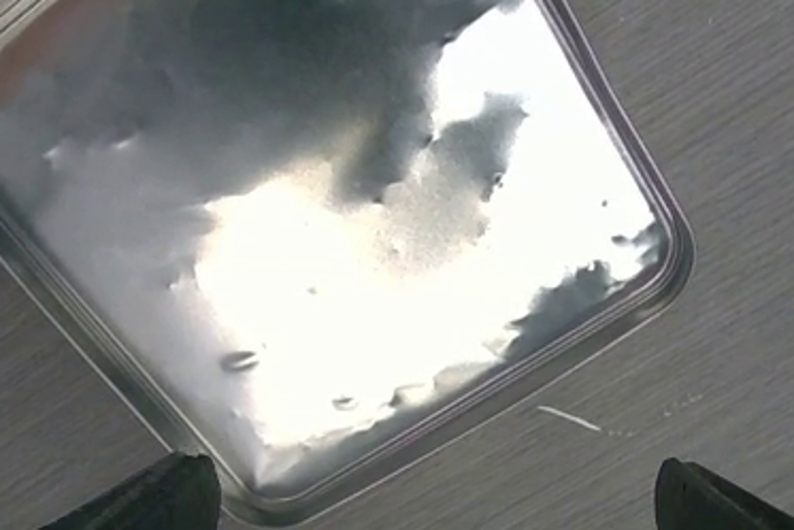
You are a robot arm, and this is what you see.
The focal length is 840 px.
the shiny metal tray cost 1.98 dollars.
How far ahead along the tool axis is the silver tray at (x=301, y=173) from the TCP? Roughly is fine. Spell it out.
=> thirteen centimetres
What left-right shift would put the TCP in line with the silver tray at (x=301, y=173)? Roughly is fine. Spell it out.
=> left by four centimetres
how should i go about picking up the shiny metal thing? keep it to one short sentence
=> grip it by its raised rim and keep it level as you lift.
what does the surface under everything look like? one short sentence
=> it's a grey surface with a fine streaky grain and a pale scratch-like mark on it.
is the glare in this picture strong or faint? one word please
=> strong
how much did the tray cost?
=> 1.98 dollars
